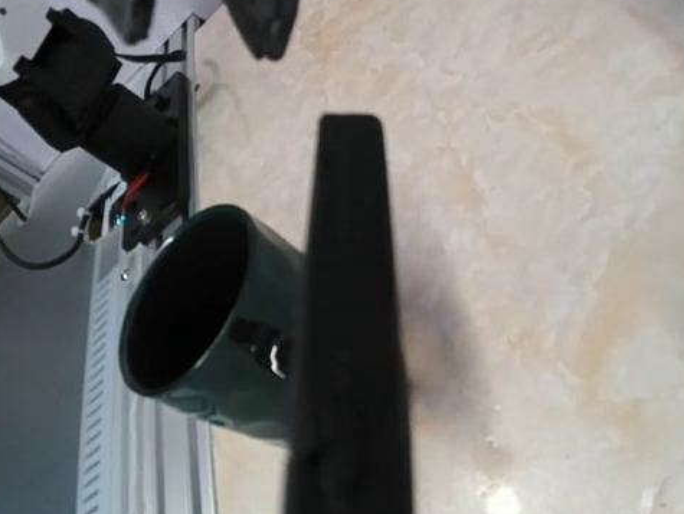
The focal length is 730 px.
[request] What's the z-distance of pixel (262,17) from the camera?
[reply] 16.2 cm
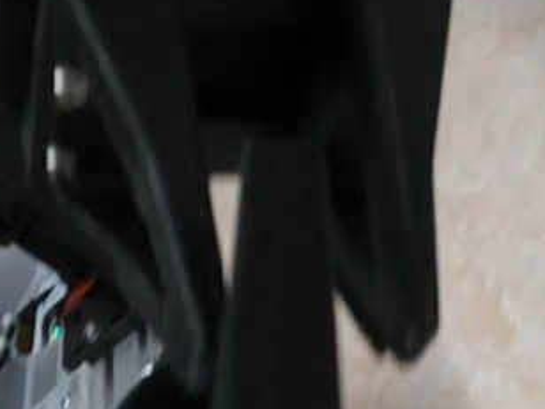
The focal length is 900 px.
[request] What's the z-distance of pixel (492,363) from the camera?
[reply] 34.3 cm
